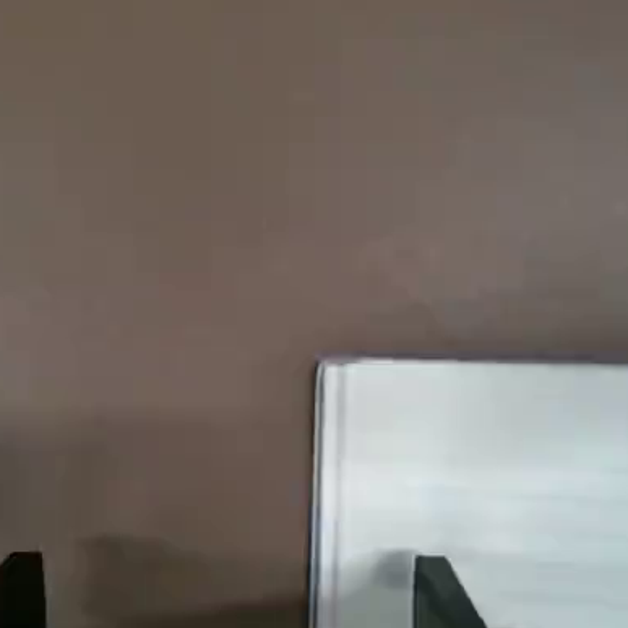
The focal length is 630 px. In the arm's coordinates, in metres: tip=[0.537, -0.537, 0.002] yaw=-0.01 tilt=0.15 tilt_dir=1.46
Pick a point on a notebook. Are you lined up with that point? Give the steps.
Notebook: at (599, 503)
Going straight down, the gripper lands at: (234, 552)
Error right in the image ≈ 0.094 m
Error up in the image ≈ 0.013 m
Image right, in the arm's axes = (cos(yaw), sin(yaw)) = (cos(-0.01), sin(-0.01)) = (1.000, -0.010)
Image up, in the arm's axes = (-sin(yaw), cos(yaw)) = (0.010, 1.000)
Move = error right × image right + error up × image up = 0.094 × (1.000, -0.010) + 0.013 × (0.010, 1.000) = (0.094, 0.012) m
Goal = tip + move = (0.537, -0.537) + (0.094, 0.012) = (0.631, -0.525) m
Distance to move = √(0.094² + 0.012²) = 0.095 m
Lined up (within 0.02 m)? 0.095 ≥ 0.02, so no
